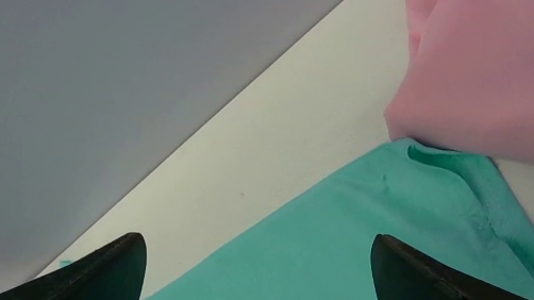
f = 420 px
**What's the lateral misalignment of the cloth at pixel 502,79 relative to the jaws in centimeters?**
Right 12.3 centimeters.

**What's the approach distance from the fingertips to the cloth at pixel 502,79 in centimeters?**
8.9 centimeters.

